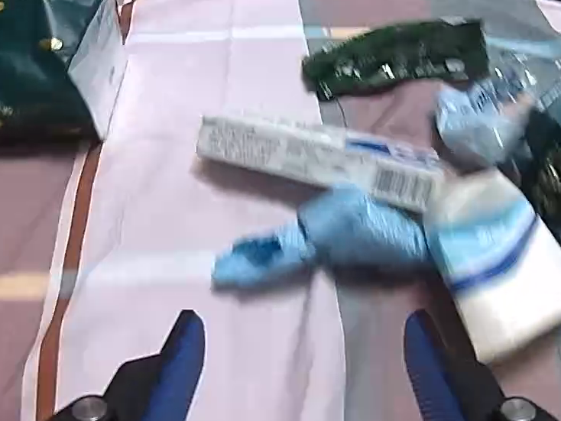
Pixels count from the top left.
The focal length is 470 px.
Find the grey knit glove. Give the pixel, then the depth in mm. not in the image
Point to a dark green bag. (0,70)
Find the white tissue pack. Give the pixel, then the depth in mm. (513,274), 208 mm
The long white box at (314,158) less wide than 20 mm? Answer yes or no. no
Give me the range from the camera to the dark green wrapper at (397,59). 323 mm
